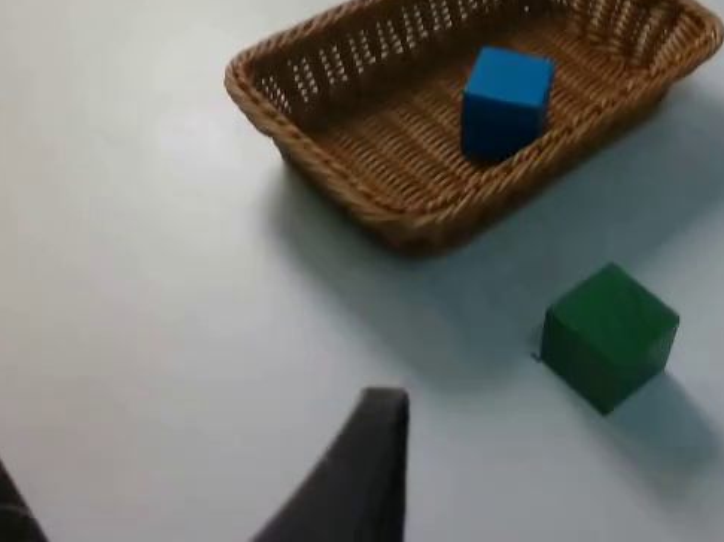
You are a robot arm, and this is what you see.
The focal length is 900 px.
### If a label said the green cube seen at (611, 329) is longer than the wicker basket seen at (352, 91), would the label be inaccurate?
yes

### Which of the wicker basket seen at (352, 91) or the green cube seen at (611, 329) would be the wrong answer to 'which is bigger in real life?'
the green cube

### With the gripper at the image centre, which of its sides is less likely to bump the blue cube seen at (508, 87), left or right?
left

